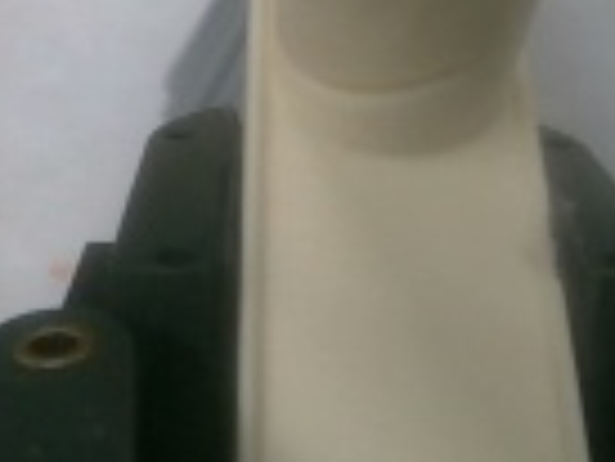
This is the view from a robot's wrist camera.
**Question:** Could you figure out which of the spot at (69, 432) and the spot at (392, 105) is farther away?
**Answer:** The spot at (392, 105)

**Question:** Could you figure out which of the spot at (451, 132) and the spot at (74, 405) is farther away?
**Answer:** The spot at (451, 132)

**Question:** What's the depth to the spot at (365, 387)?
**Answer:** About 80 mm

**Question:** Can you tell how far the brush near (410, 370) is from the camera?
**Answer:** About 81 mm

